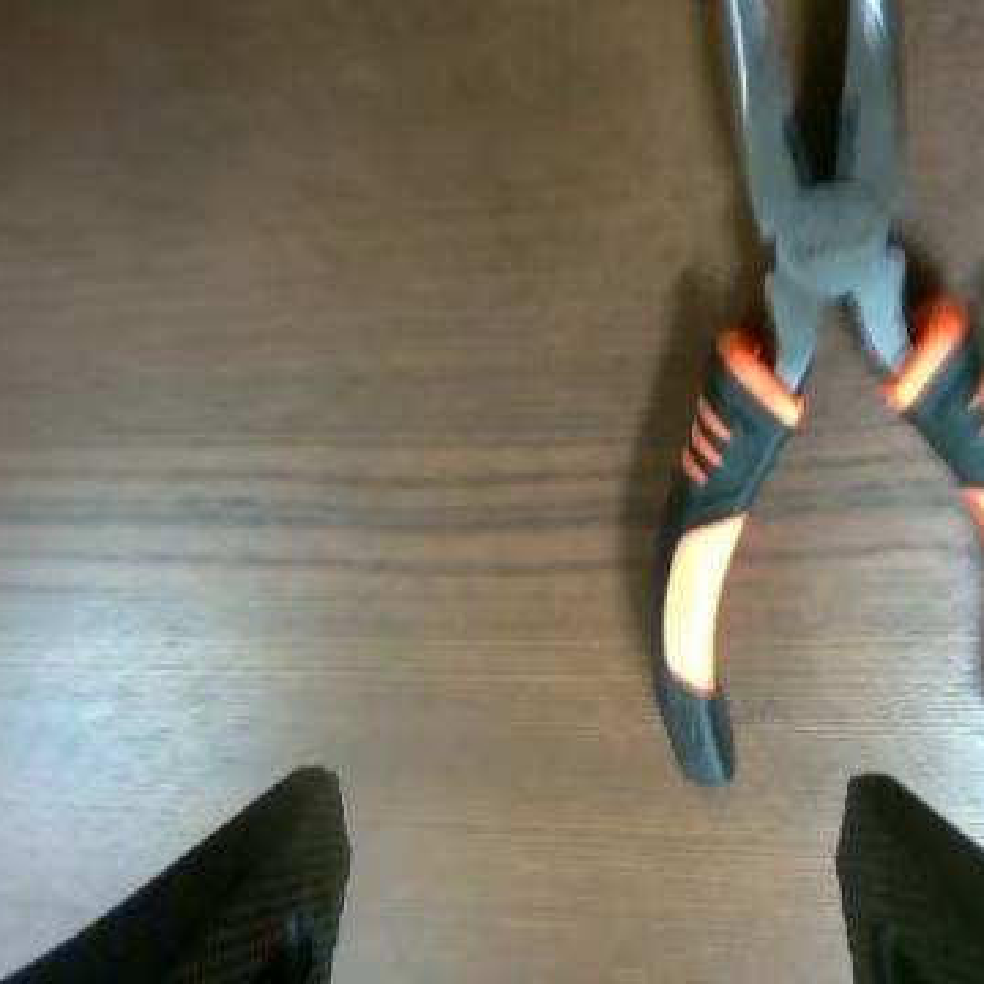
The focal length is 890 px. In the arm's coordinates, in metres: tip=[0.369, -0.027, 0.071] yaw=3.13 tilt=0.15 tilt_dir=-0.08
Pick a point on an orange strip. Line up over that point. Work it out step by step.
Orange strip: at (712, 542)
Spot straight below the gripper: (655, 515)
Gap right in the picture ≈ 0.011 m
Gap up in the picture ≈ -0.002 m
Picture right, in the arm's axes = (cos(yaw), sin(yaw)) = (cos(3.13), sin(3.13)) = (-1.000, 0.012)
Picture up, in the arm's axes = (-sin(yaw), cos(yaw)) = (-0.012, -1.000)
Move = gap right * picture right + gap up * picture up = 0.011 * (-1.000, 0.012) + (-0.002) * (-0.012, -1.000) = (-0.011, 0.002) m
Target = tip + move = (0.369, -0.027) + (-0.011, 0.002) = (0.358, -0.025) m
Length of the move = sqrt((-0.011)^2 + 0.002^2) = 0.011 m
Already lined up (within 0.02 m)? 0.011 < 0.02, so yes
